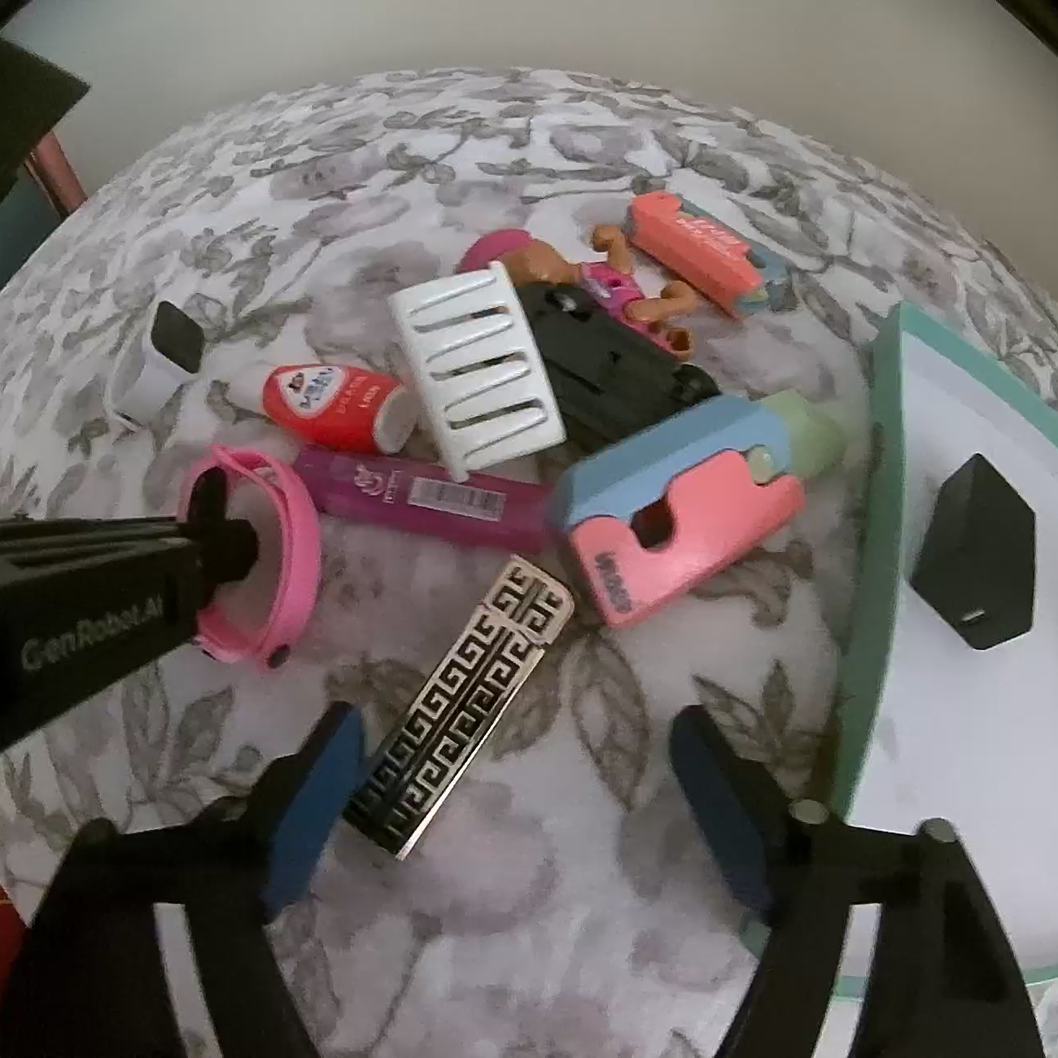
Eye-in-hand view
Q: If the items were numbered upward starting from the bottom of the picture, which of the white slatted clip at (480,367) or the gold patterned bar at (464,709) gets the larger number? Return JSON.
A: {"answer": "the white slatted clip"}
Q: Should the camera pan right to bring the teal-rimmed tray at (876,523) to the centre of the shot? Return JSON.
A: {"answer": "yes"}
